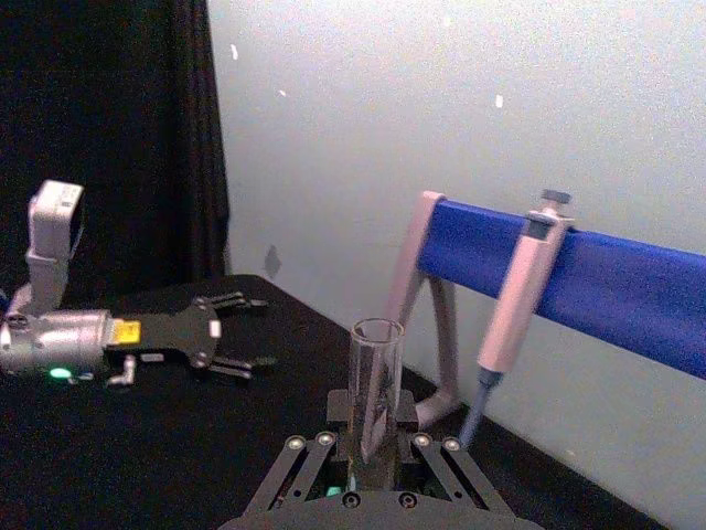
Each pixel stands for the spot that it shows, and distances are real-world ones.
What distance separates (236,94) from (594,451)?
0.85m

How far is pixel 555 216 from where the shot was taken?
298mm

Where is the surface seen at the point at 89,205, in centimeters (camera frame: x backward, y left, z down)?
(-87.5, 52.9, -12.1)

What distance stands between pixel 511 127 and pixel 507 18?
107mm

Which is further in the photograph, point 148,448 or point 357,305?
point 357,305

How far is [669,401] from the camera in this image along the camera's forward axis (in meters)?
0.38

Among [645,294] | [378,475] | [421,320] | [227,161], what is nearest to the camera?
[378,475]

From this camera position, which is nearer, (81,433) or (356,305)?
(81,433)

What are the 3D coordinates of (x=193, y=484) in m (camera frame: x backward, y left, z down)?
(-0.403, 0.147, 0.205)

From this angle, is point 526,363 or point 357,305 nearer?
point 526,363

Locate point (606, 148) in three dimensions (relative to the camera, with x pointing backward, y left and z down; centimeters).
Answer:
(-38.5, -22.9, -10.4)

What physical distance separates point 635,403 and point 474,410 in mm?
181

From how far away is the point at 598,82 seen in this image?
1.248 feet

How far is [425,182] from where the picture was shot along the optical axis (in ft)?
1.82

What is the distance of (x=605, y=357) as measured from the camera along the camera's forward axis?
414mm

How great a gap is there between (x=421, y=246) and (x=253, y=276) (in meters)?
0.61

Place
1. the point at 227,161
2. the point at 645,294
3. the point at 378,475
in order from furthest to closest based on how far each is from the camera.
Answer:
the point at 227,161
the point at 645,294
the point at 378,475

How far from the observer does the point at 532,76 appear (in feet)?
1.39

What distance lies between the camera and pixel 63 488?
15.28 inches

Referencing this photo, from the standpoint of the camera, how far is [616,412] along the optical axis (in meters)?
0.41

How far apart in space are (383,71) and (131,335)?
1.449 ft

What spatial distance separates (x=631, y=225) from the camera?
0.38m

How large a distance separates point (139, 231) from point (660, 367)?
3.114 feet
